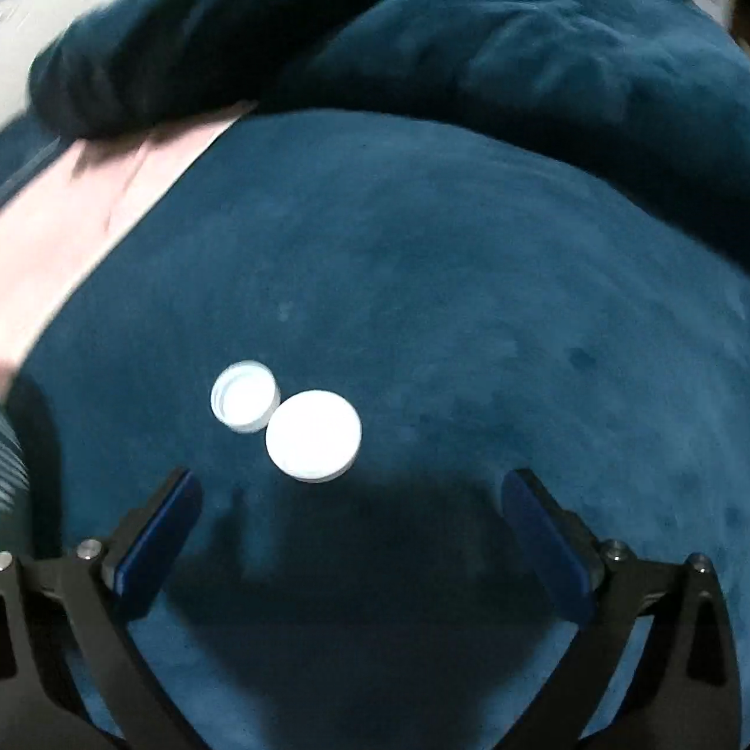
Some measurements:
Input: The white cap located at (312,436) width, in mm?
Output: About 40 mm.
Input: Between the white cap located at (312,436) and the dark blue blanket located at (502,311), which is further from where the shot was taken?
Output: The dark blue blanket.
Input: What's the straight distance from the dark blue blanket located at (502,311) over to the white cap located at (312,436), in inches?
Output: About 4.9 in.
